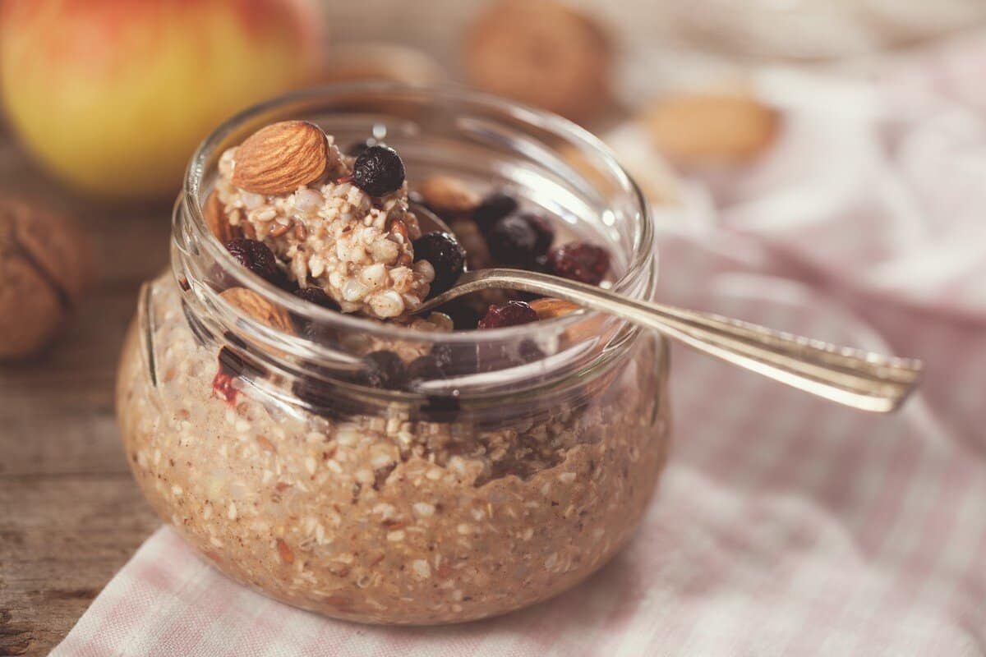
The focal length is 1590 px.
Estimate depth: the metal spoon. (Unit: inches)
9.3in.
What's the depth of the glass jar in this frame? (Unit: inches)
9.6in.
Say whether the dried cranberry at (x=508, y=315) is located less than 20in from the camera that shot this. (Y/N)
Y.
The surface at (x=384, y=418) — depth? (Unit: inches)
9.6in.
depth check: the surface at (x=827, y=526) beyond the surface at (x=928, y=254)? (Y/N)
N.
